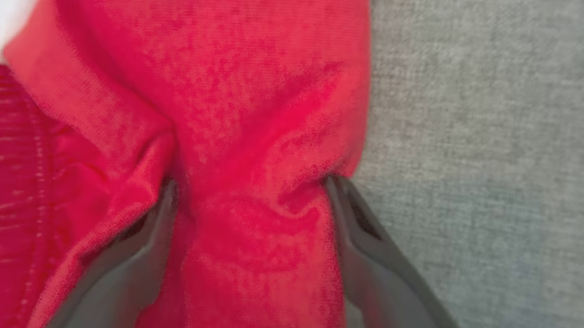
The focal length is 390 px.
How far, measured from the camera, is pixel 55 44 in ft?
0.254

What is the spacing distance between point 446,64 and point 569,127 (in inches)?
1.14

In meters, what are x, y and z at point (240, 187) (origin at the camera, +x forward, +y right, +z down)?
(0.097, -0.013, 0.006)

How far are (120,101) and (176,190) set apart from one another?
27 mm

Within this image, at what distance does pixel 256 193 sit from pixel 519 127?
0.202 feet

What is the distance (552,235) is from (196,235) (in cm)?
8.1

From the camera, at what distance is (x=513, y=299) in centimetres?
9.5

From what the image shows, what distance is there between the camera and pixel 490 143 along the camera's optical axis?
97 mm

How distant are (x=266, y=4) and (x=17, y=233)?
7.7cm

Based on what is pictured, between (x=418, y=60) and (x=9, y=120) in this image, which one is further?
(x=418, y=60)

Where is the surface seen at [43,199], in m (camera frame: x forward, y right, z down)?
(0.083, -0.057, 0.008)

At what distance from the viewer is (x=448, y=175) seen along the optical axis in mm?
98

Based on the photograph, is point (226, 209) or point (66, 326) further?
point (226, 209)

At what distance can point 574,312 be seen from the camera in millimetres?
93

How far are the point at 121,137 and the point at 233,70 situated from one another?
3.1 cm

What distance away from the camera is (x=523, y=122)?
0.096 m

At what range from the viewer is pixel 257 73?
9.3 cm

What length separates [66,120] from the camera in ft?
0.274

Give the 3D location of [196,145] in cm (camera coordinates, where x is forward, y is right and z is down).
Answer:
(9.7, -2.4, -0.5)

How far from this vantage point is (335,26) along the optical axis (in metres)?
0.095
